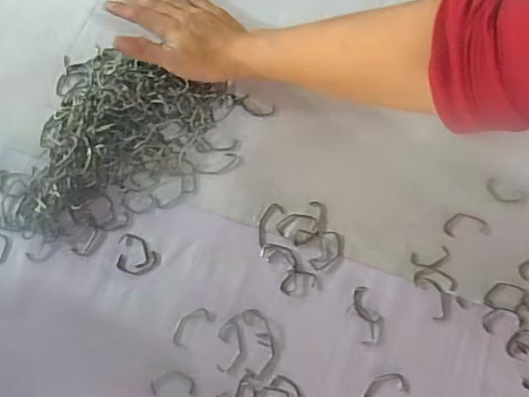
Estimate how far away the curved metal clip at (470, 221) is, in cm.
45.3
